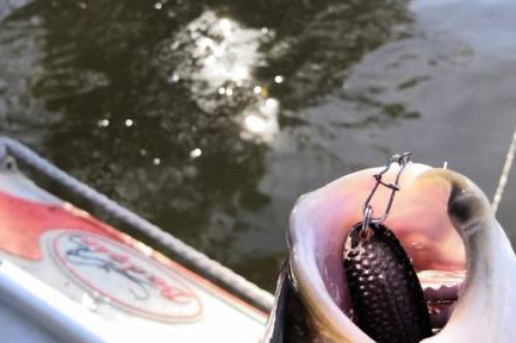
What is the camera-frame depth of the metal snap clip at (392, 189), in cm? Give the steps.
Edge pixels: (398, 153), (366, 233)
True size across the view ≈ 2.6 cm
Size in pixels = √((398 - 366)² + (233 - 153)²) = 86 px
Focal length ≈ 780 px
Depth = focal length · true size / size in pixels = 780 · 2.6 / 86 = 23.6 cm
